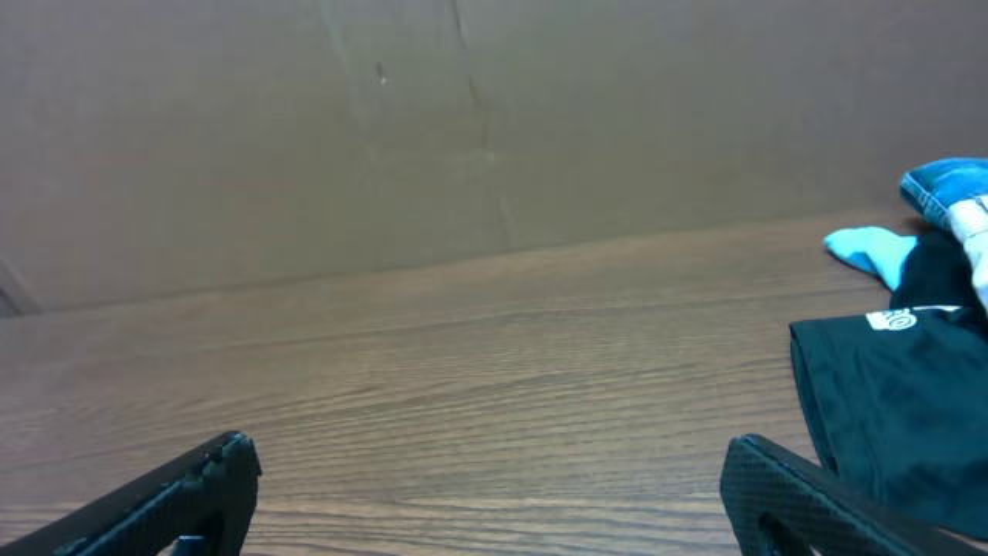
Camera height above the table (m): 0.255
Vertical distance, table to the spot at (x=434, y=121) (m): 0.177
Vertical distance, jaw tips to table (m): 0.183
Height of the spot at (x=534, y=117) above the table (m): 0.160
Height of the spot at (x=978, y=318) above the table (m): 0.022
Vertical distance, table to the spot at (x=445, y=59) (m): 0.238
